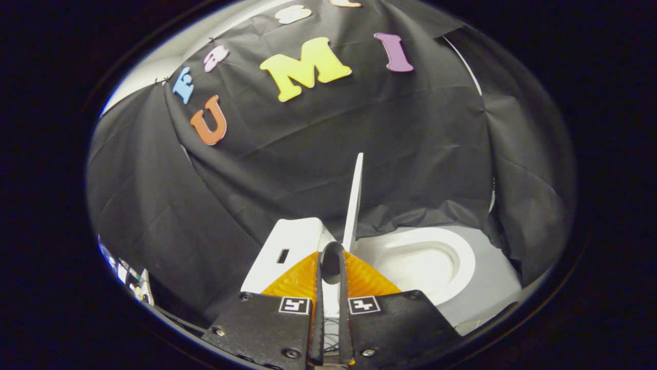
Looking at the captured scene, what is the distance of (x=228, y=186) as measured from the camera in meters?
1.064

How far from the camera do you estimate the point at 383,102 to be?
2.207ft

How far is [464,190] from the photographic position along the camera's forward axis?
0.756 metres

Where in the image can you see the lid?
(355, 203)

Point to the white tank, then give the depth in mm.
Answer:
(287, 246), 439 mm

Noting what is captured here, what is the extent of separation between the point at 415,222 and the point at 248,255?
1.422 meters

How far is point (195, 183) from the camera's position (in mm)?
864

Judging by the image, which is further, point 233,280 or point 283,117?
point 233,280

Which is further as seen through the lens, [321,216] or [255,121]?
[321,216]

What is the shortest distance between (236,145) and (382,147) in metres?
0.866

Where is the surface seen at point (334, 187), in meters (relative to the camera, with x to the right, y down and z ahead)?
(0.007, 0.004, 1.020)

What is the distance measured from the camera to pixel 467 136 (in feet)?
1.921

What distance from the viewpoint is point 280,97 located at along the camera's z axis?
0.687m

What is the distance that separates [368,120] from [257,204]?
1.026m

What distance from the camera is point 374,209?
1147 mm

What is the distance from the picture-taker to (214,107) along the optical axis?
27.28 inches

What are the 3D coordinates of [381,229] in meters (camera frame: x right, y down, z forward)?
(0.380, 0.389, 1.238)

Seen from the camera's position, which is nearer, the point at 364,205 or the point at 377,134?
the point at 377,134

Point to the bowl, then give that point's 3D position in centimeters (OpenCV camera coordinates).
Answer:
(426, 259), at (29.0, 25.9, 40.7)

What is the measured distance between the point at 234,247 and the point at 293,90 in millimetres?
1369
